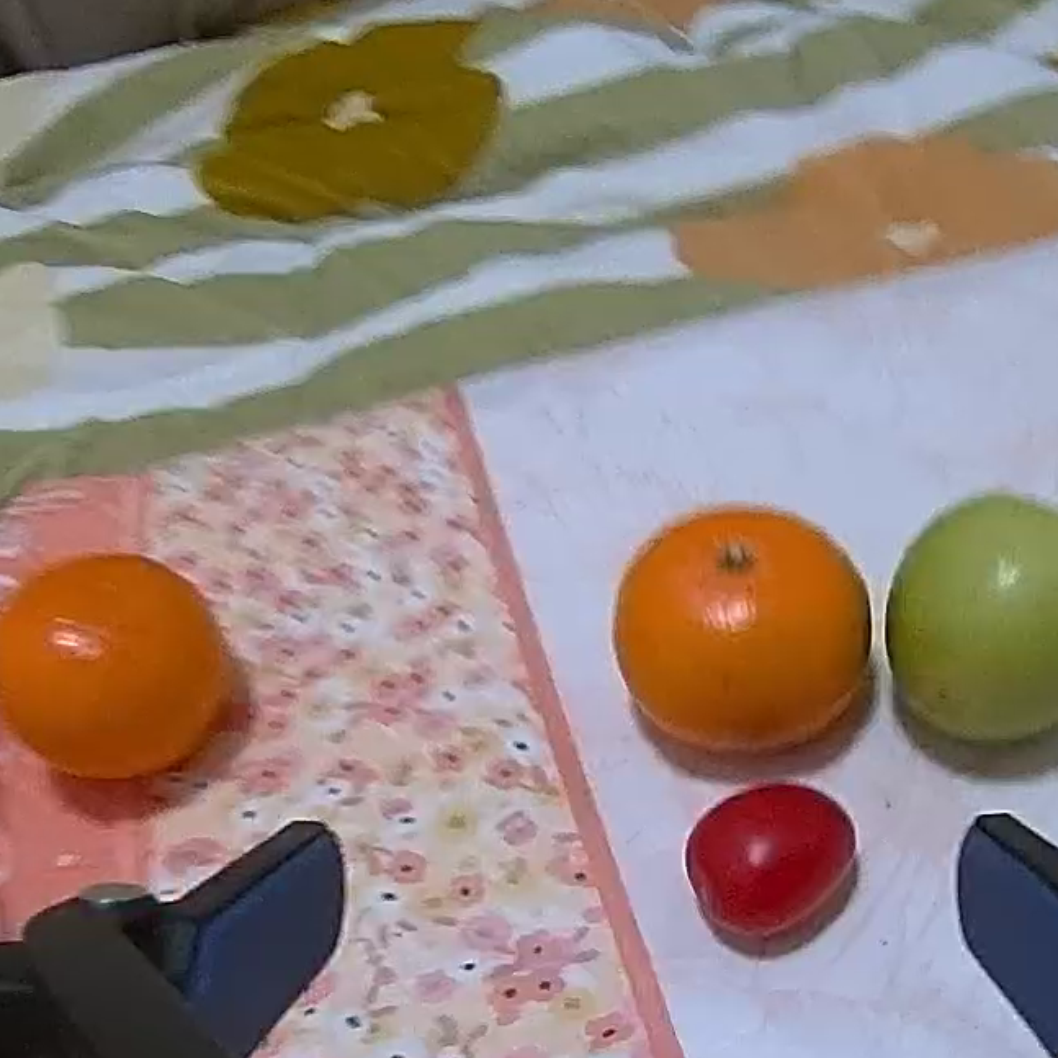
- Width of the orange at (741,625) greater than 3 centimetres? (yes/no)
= Yes
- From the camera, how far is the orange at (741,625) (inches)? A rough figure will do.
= 10
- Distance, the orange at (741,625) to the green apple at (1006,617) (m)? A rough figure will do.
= 0.06
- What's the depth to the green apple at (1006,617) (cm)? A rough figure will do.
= 25
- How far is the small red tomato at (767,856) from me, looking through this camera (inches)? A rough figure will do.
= 10
